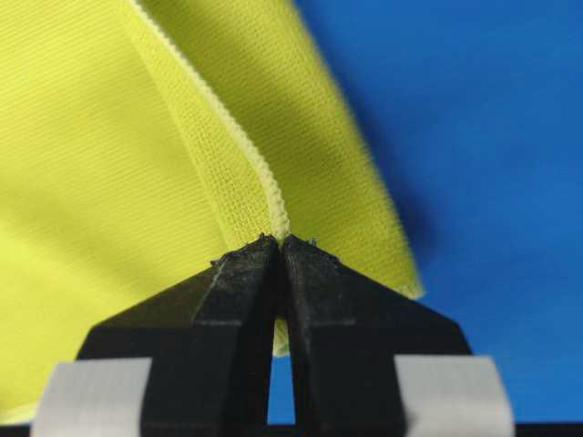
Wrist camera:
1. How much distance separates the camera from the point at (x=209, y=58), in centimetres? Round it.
Approximately 20 centimetres.
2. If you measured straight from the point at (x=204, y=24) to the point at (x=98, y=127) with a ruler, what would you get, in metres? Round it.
Approximately 0.05 metres.
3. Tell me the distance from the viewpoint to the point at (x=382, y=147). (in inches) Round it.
Approximately 9 inches.
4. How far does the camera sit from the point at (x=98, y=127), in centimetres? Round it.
Approximately 20 centimetres.
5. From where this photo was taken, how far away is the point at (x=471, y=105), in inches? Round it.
Approximately 9 inches.
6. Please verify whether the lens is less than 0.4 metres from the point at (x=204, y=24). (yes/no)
Yes.
